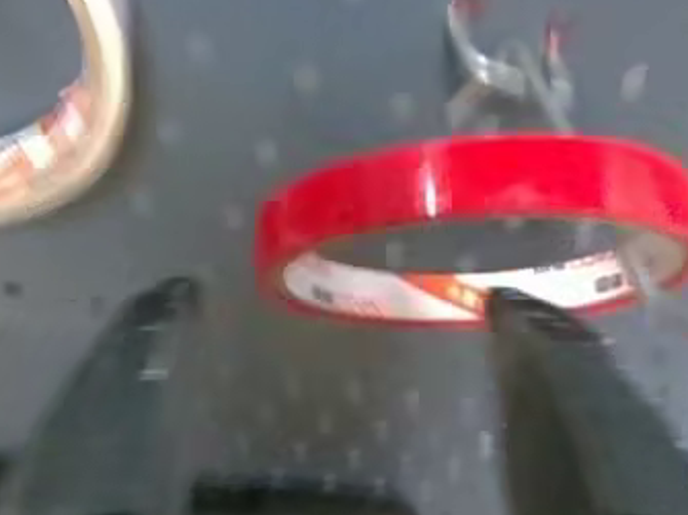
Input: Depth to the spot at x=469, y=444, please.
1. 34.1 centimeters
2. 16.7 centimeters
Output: 1
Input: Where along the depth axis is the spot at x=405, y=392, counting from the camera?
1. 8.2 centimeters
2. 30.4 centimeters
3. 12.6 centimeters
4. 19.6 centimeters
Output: 2
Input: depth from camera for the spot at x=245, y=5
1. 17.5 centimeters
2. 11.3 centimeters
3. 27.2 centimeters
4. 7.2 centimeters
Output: 1
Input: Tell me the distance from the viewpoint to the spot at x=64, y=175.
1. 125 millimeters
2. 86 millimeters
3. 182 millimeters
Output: 3
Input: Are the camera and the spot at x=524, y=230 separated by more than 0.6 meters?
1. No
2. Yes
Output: 1
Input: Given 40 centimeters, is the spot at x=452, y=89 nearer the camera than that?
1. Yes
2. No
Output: 1
